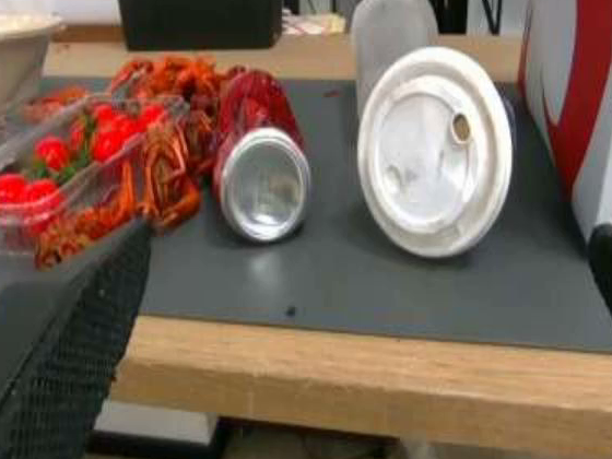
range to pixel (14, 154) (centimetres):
41.3
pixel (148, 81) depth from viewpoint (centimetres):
51.7
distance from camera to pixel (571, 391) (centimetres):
22.6
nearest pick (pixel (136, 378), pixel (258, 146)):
pixel (136, 378)
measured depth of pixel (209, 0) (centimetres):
75.4
